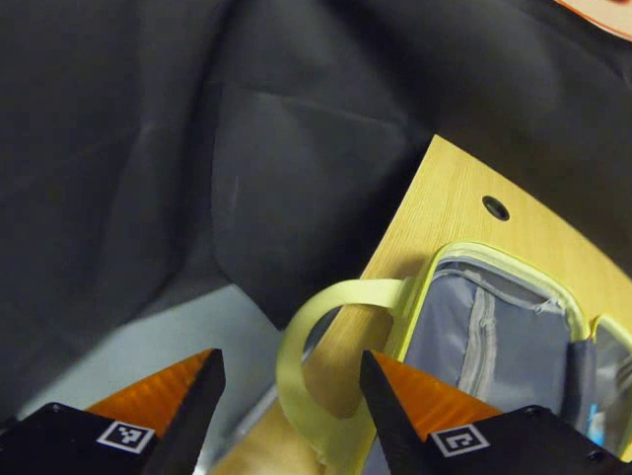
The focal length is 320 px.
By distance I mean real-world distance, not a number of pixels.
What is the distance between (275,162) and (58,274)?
0.521 meters

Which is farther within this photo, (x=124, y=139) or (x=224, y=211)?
(x=224, y=211)

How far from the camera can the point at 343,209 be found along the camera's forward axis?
74.0 cm

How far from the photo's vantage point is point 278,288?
912 millimetres

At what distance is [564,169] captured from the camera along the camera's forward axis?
0.457 m

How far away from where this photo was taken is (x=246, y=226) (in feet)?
2.528

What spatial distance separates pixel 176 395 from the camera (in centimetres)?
9.4

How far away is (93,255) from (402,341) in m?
0.580

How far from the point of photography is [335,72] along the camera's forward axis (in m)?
0.522

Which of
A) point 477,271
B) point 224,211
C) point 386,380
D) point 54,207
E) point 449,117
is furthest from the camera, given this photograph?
point 224,211

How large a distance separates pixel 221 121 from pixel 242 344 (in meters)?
0.673

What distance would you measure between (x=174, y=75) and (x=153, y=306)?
69.5 cm

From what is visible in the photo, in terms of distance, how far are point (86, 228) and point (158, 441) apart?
539mm

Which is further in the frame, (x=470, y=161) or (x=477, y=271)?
(x=470, y=161)

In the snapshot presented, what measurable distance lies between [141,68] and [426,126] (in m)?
0.540

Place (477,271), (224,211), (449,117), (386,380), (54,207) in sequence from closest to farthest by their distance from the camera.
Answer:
(386,380), (477,271), (54,207), (449,117), (224,211)

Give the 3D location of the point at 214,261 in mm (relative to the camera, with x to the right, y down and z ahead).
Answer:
(-288, 79, 863)

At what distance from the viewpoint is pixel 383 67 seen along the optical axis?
0.501 metres

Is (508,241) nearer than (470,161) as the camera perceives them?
Yes

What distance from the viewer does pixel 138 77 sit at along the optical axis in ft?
1.176

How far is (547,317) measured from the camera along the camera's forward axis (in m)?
0.280

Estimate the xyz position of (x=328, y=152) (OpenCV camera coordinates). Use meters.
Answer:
(0.029, -0.203, 0.645)

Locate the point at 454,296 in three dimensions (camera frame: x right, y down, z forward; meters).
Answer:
(0.132, 0.065, 0.277)
